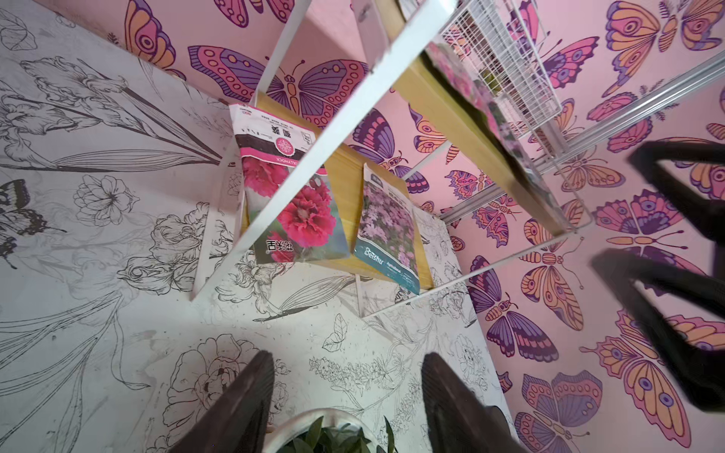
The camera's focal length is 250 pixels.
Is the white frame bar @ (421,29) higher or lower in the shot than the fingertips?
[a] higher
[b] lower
a
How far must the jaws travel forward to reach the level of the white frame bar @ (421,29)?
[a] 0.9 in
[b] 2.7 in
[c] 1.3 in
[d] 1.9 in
d
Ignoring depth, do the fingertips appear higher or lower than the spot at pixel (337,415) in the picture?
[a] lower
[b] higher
b
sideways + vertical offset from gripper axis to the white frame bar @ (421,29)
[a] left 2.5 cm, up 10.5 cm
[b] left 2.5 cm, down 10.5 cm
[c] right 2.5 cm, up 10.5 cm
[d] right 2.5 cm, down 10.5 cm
c
